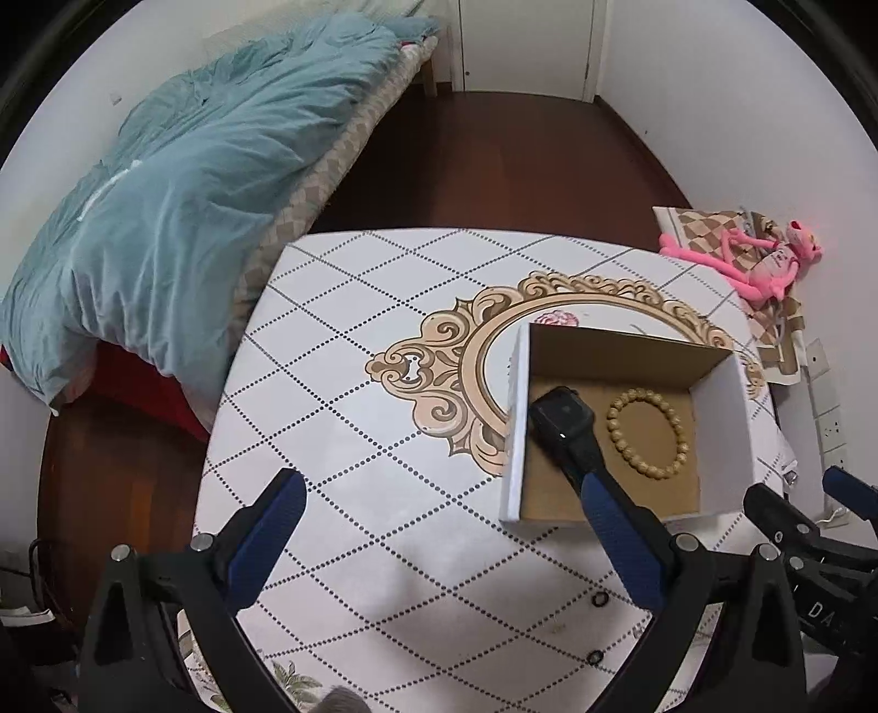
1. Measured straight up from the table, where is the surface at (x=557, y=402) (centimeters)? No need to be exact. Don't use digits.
five centimetres
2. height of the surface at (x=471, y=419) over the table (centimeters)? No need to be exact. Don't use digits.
zero centimetres
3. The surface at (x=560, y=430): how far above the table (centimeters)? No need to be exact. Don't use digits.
five centimetres
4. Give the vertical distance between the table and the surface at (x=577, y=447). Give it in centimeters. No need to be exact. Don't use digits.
five centimetres
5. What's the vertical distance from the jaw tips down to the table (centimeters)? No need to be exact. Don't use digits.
eleven centimetres
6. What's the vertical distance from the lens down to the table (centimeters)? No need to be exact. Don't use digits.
twenty-five centimetres
